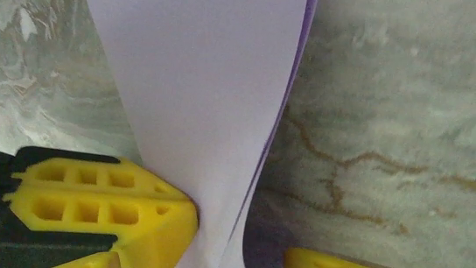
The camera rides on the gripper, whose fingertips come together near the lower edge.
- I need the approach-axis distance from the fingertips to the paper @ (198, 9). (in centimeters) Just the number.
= 4.5
